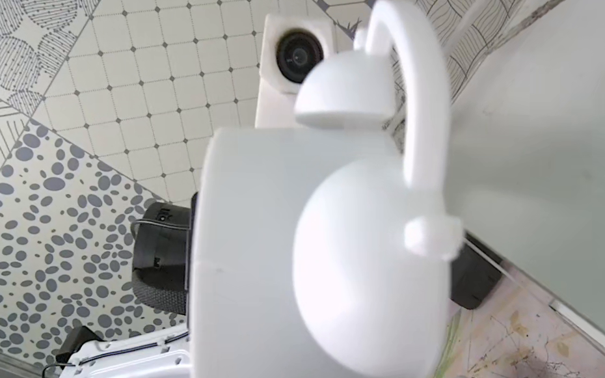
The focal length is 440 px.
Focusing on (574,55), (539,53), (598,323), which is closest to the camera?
(598,323)

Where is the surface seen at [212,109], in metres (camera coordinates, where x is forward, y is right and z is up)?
(0.674, -0.124, 0.103)

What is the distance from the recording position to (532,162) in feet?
0.569

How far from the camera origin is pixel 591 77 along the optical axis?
17.1cm

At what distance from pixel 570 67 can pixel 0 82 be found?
65.6 cm

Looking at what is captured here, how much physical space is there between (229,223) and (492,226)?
0.129 metres

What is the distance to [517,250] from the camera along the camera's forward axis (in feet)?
0.512

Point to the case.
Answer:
(300, 304)

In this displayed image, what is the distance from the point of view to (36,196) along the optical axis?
0.655 meters

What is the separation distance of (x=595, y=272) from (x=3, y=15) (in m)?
0.687

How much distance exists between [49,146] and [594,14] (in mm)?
649

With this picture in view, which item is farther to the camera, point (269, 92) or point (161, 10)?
point (161, 10)

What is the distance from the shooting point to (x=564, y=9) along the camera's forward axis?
0.212 meters

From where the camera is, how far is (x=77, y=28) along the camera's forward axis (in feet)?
2.037

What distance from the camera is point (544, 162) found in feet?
0.553

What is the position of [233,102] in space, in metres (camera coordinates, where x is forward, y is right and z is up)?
(0.677, -0.095, 0.113)

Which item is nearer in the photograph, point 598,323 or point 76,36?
point 598,323

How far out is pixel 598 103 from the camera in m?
0.161
